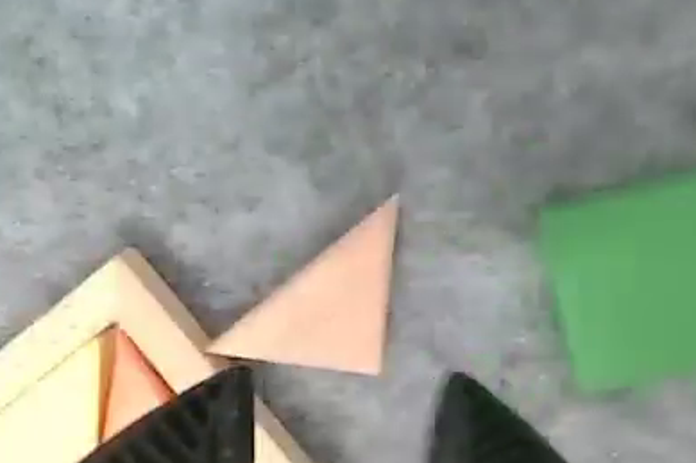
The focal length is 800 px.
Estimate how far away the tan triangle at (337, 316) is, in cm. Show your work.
Physical span: about 2.5 cm
Opposite edges: (300, 271), (380, 368)
Span in the image = sqrt((380 - 300)^2 + (368 - 271)^2) = 126 px
Distance = focal length * physical span / span in the image = 800 * 2.5 / 126 = 15.9 cm
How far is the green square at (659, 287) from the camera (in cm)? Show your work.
Physical span: about 3.7 cm
Opposite edges: (644, 183), (672, 376)
Span in the image = sqrt((672 - 644)^2 + (376 - 183)^2) = 195 px
Distance = focal length * physical span / span in the image = 800 * 3.7 / 195 = 15.2 cm
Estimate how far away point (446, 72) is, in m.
0.150
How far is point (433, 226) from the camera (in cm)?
15.6
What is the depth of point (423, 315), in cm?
16.0
